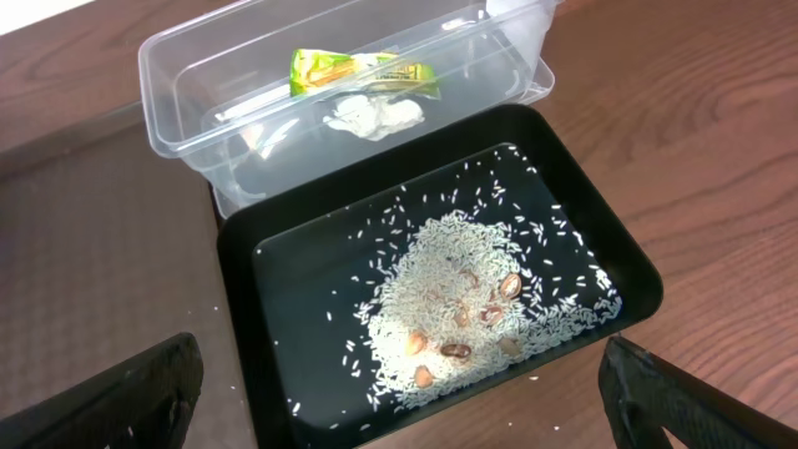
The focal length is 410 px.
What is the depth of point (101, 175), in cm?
39.3
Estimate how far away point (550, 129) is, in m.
0.30
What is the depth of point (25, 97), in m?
0.46
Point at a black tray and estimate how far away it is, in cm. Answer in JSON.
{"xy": [292, 248], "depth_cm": 33.1}
